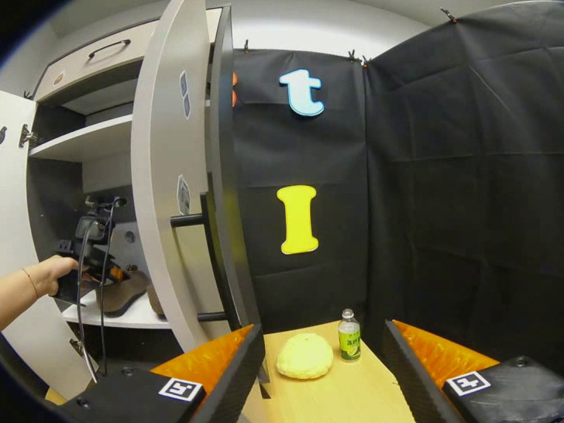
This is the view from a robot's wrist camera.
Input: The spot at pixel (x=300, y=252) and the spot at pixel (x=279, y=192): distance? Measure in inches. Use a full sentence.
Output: The distance separating the spot at pixel (x=300, y=252) and the spot at pixel (x=279, y=192) is roughly 12.4 inches.
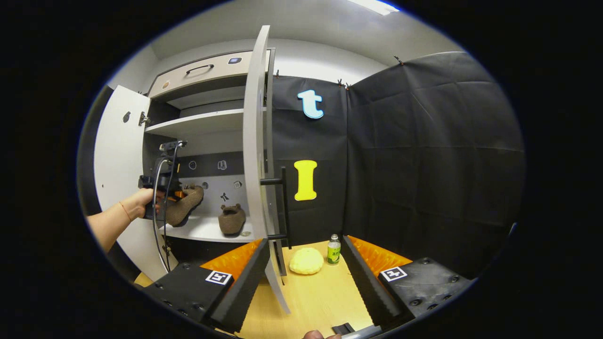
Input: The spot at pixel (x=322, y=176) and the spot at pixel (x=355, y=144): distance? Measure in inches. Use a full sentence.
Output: The distance separating the spot at pixel (x=322, y=176) and the spot at pixel (x=355, y=144) is roughly 15.1 inches.
